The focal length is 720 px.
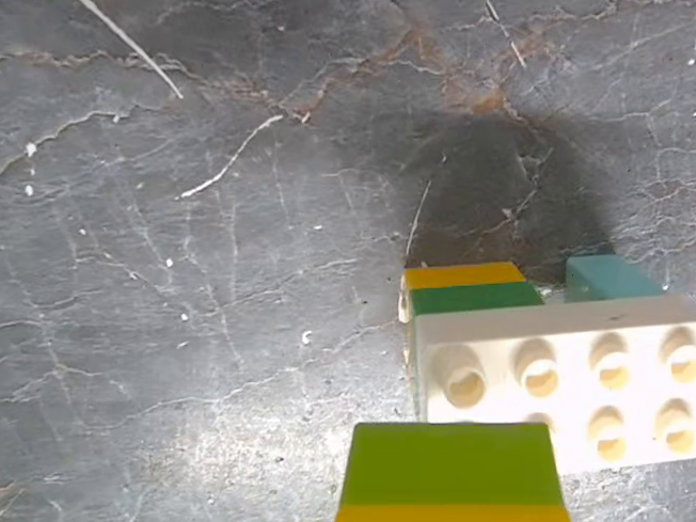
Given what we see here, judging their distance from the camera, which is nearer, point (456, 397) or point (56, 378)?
point (456, 397)

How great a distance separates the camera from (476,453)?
98 millimetres

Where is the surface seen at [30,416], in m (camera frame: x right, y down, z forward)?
(-0.086, 0.041, 0.213)

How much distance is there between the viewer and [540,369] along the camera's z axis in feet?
0.48

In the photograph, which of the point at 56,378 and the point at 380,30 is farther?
the point at 56,378

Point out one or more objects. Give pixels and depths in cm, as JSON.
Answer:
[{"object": "white studded brick", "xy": [563, 377], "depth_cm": 14.6}]

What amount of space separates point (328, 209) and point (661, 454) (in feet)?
0.34

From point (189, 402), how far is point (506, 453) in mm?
133

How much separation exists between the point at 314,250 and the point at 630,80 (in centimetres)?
9.7

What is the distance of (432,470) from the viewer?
0.10 meters

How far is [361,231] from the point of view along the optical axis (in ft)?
0.66

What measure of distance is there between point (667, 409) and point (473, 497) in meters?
0.08

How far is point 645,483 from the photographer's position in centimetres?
22.0

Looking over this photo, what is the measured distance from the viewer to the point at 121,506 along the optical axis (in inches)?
8.65

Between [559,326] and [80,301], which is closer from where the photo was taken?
[559,326]

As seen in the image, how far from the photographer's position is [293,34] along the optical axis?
0.19 m

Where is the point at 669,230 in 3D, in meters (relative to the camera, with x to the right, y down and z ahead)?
(0.095, -0.009, 0.201)

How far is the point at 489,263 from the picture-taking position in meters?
0.20
